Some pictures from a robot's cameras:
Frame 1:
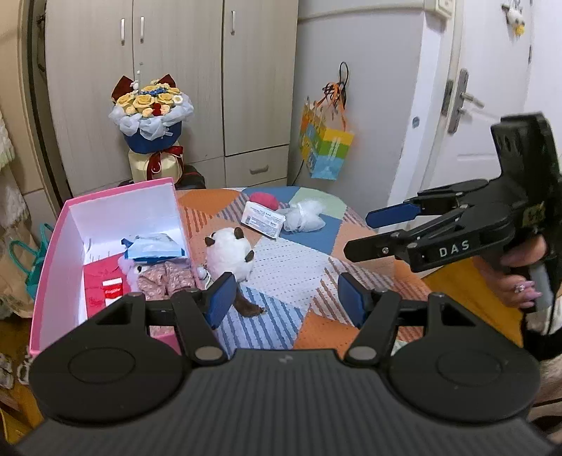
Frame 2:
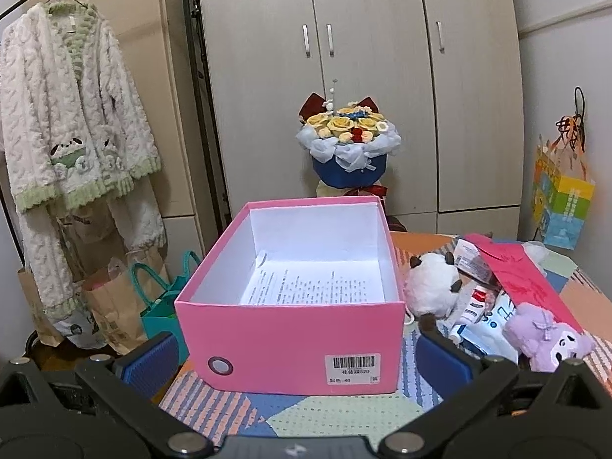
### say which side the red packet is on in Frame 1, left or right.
left

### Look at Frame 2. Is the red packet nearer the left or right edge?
right

